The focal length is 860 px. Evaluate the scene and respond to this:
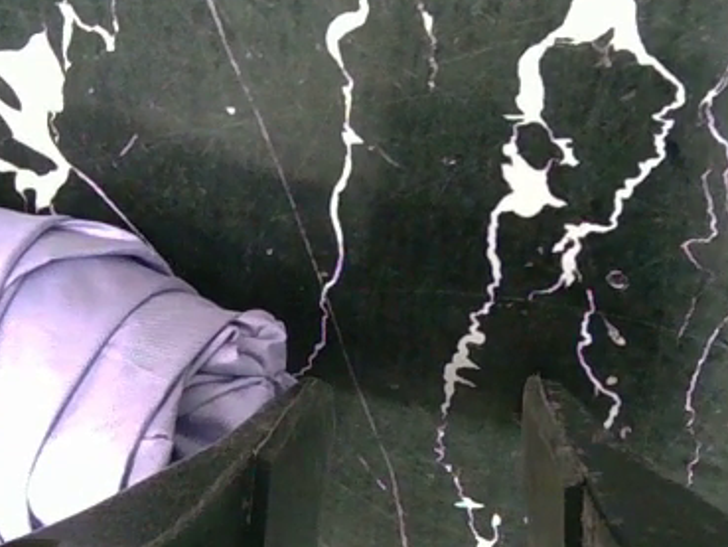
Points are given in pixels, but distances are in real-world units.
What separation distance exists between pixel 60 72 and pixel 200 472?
0.08 meters

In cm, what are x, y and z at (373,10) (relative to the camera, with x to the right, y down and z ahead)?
(0.2, -3.8, 12.7)

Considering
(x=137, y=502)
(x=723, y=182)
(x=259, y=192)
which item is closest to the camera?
(x=137, y=502)

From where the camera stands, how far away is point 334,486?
0.18m

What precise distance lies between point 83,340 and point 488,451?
7.3 cm

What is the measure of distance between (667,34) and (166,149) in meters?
0.08

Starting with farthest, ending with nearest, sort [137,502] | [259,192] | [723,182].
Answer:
[259,192] > [723,182] > [137,502]

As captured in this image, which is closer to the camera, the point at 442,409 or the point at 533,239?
the point at 533,239

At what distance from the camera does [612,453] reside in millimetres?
102

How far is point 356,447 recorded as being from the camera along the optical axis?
6.68 inches

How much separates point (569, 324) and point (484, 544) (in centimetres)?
5.7

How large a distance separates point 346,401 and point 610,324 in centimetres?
5.4

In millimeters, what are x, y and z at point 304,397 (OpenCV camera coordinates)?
(-9, 20, 139)

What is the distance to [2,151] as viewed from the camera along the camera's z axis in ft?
0.54

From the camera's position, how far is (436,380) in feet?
0.51

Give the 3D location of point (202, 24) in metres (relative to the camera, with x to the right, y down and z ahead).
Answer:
(-0.025, -0.039, 0.137)

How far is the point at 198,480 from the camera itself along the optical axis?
9.8 cm

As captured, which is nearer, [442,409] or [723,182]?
[723,182]

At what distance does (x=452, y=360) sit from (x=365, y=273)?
2.2 centimetres

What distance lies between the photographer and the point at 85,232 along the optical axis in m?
0.15

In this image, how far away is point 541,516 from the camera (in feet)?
0.39

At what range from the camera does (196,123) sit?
14.7 centimetres

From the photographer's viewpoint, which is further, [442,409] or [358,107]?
[442,409]
